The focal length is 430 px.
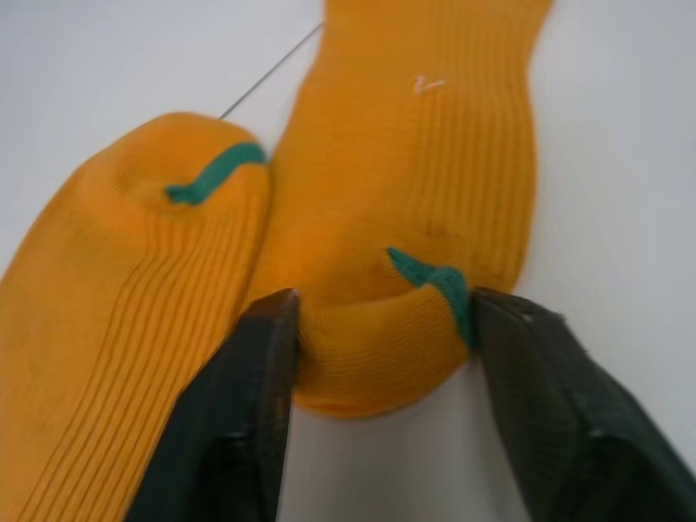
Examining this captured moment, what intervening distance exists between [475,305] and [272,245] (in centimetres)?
5.4

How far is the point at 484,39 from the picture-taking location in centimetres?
13.5

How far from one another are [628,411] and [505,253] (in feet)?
0.151

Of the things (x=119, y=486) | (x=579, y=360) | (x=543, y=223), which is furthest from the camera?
(x=543, y=223)

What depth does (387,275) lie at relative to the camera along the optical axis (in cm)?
9.6

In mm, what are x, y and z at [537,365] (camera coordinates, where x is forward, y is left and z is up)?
(65, -29, -16)

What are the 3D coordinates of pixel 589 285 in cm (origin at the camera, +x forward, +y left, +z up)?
(10.0, -5.7, -0.6)

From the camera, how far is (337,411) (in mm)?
91

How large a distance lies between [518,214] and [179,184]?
0.094 m

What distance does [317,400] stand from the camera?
0.289ft

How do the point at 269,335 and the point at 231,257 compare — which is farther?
the point at 231,257

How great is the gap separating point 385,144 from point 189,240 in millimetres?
59

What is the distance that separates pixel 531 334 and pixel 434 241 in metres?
0.035

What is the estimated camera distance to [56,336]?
10.7cm

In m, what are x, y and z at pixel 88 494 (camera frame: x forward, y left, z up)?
(0.085, 0.052, -0.047)

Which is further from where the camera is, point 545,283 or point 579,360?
point 545,283

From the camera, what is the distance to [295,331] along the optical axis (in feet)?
0.279

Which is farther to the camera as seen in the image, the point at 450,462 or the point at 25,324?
the point at 25,324

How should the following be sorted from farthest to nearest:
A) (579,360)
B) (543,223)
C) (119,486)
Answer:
(543,223), (119,486), (579,360)

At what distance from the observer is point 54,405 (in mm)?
97

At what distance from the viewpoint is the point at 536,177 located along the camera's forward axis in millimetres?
114

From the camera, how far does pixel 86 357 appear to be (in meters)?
0.101

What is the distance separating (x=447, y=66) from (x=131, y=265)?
0.106 metres
